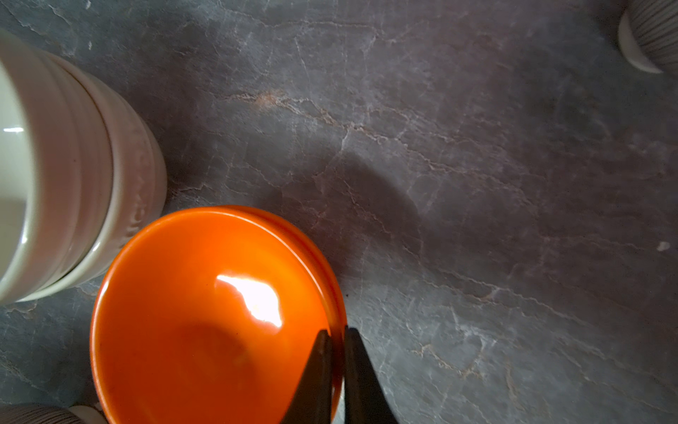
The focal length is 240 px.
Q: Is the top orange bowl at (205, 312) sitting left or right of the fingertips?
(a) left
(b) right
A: (a) left
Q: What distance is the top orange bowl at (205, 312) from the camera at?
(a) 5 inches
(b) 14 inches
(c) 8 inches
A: (a) 5 inches
